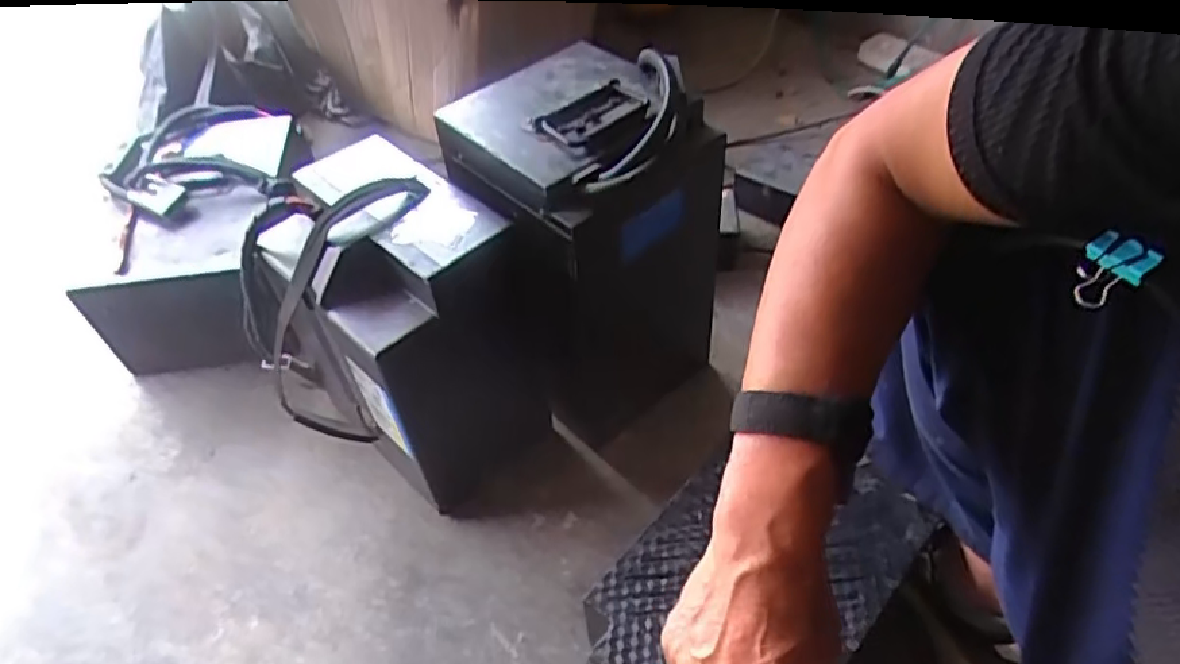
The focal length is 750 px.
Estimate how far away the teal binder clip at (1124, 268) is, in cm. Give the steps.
Opposite edges: (1073, 301), (1164, 253)
Physical size ≈ 4.6 cm
Size in the image = √((1164 − 1073)² + (301 − 253)²) = 103 px
Distance = focal length × physical size / size in the image = 750 × 4.6 / 103 = 33.5 cm
